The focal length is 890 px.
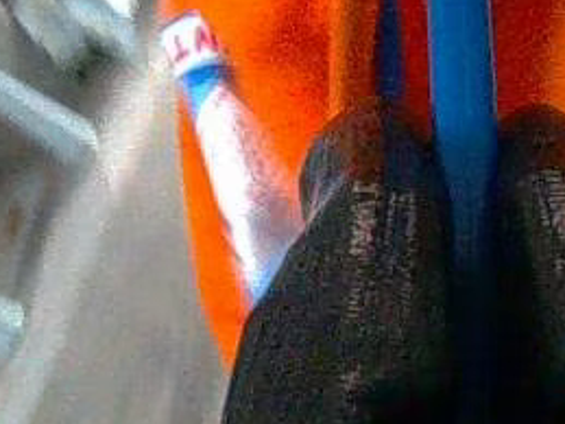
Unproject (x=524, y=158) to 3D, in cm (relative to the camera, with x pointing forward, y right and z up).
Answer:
(7.6, 2.2, 0.5)

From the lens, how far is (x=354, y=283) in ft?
0.214

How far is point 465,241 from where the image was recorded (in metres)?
0.078

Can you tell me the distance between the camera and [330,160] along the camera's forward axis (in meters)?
0.082

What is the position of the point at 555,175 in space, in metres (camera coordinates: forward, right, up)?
(0.073, 0.023, 0.003)

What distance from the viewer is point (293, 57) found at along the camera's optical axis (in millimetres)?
128

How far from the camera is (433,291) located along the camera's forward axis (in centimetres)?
6.4

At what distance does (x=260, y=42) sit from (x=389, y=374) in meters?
0.081

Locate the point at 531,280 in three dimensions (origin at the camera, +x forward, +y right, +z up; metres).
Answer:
(0.065, 0.019, -0.005)

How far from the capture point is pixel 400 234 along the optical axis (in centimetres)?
6.9

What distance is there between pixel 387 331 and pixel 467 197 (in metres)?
0.023

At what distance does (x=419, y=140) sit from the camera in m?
0.083

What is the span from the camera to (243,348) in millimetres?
66

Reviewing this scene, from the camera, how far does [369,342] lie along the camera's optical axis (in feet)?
0.200
